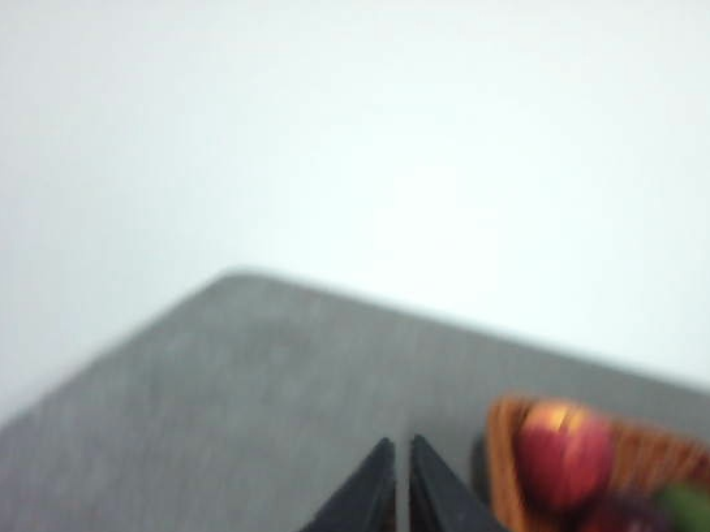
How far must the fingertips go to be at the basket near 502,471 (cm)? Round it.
29 cm
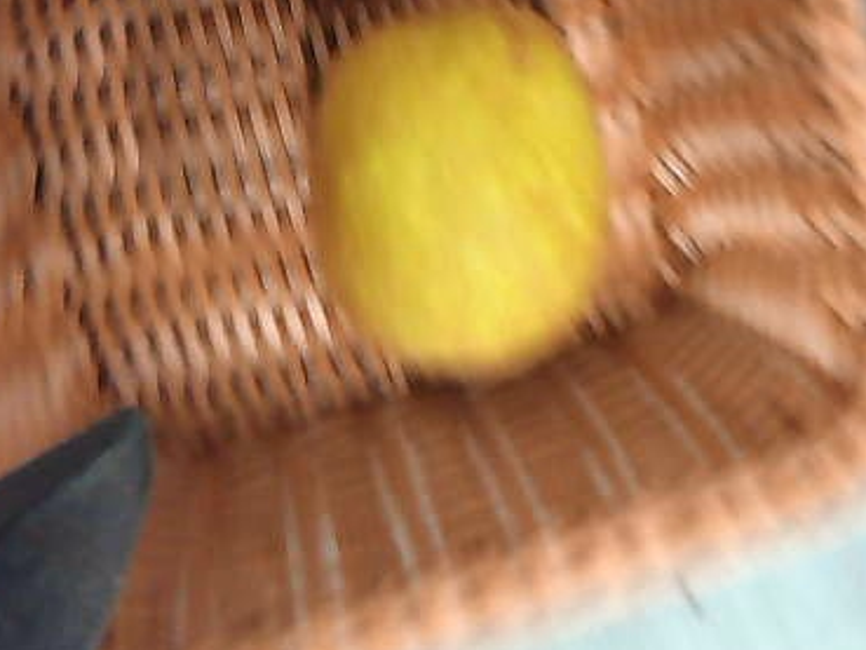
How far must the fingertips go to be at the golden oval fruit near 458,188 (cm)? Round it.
8 cm
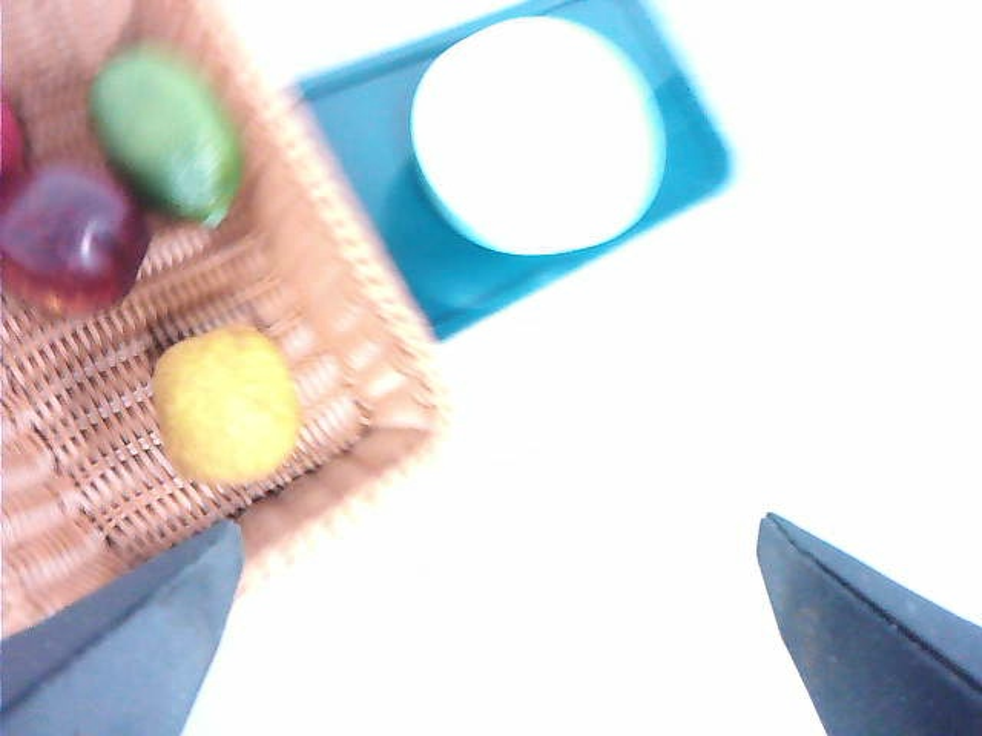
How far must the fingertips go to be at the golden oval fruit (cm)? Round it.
21 cm
